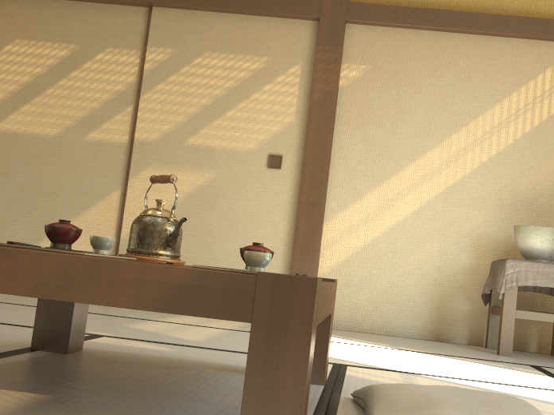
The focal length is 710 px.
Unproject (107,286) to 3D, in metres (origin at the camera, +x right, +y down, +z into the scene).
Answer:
(-0.36, 0.17, 1.54)

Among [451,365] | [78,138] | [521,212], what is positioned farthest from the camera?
[78,138]

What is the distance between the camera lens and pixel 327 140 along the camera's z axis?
506 centimetres

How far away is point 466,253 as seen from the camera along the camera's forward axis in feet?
16.2

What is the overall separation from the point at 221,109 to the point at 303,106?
61 cm

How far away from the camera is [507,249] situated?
4899 mm

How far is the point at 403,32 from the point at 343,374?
3228mm

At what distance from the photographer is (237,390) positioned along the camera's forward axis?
2.06 m

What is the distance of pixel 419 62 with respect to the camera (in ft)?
16.8

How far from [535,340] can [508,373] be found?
1.72 meters

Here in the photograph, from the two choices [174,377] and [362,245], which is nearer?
[174,377]

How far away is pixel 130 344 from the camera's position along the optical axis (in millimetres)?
2885

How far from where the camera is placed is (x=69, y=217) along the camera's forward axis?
5352mm

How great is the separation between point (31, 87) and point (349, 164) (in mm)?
2470

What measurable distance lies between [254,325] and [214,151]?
3.82m

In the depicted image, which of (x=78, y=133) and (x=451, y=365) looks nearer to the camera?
(x=451, y=365)

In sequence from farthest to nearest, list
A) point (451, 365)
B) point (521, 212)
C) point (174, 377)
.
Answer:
point (521, 212) → point (451, 365) → point (174, 377)

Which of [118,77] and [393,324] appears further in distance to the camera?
[118,77]

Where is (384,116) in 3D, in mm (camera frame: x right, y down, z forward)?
(781, -661, 5106)

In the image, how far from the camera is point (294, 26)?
5.26 meters

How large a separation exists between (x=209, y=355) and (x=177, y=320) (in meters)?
1.52

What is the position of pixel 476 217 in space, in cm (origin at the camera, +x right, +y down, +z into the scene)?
(141, 7, 495)

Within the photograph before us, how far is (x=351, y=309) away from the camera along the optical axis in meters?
4.99
